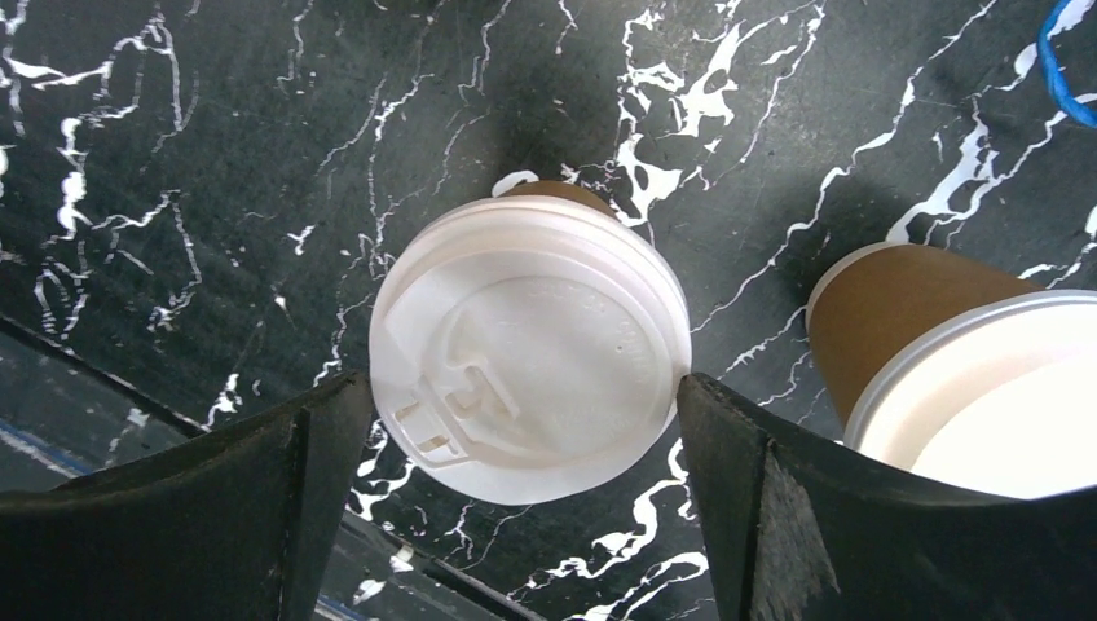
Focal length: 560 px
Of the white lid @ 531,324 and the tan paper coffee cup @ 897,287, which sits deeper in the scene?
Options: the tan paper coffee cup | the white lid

the tan paper coffee cup

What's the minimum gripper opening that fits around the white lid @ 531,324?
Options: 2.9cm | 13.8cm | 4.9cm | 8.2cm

8.2cm

